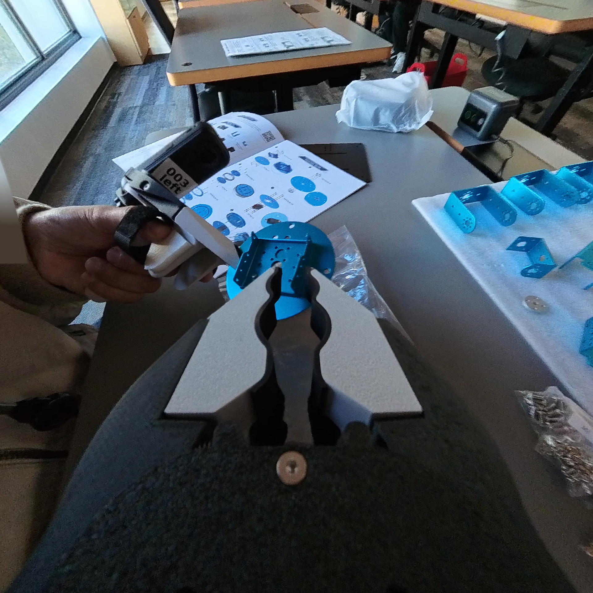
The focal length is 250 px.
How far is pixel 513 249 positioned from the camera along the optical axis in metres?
0.31

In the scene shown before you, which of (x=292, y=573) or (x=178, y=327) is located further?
(x=178, y=327)

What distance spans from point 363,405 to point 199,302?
0.27m

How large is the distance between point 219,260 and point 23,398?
7.93 inches

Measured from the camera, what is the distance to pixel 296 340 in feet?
0.86

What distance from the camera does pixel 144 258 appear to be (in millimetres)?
201

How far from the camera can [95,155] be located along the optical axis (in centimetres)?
211.8

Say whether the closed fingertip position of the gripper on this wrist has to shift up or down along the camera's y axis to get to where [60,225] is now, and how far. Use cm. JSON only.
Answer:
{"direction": "up", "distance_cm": 4.4}

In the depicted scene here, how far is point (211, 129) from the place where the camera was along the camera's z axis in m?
0.25

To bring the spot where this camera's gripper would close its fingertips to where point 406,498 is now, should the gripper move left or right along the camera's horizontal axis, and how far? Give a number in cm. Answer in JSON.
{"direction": "right", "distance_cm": 2.1}

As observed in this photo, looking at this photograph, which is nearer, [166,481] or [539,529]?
[166,481]

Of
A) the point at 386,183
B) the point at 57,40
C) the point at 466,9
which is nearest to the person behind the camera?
the point at 386,183

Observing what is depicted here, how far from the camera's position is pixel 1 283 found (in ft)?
0.72

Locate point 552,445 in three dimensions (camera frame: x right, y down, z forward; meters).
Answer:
(0.202, 0.118, 0.196)

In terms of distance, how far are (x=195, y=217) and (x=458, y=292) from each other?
0.29m

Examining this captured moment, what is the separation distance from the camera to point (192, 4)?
151.4 centimetres

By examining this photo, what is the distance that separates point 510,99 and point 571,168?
16.2cm

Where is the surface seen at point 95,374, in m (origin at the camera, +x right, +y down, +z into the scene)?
(-0.204, 0.079, 0.253)

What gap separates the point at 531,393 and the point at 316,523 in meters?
0.27

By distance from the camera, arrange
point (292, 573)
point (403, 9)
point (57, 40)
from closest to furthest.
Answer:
point (292, 573), point (403, 9), point (57, 40)

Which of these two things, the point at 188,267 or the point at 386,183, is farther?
the point at 386,183

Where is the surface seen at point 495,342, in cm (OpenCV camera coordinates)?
(20.1, 4.7, 25.2)

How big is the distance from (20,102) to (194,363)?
129.18 inches

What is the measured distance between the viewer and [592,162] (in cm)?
36.5

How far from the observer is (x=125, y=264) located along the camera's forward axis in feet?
0.70

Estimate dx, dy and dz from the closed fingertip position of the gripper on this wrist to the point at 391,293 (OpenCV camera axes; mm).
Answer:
(112, 11, 139)

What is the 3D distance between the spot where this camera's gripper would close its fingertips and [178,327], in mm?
189
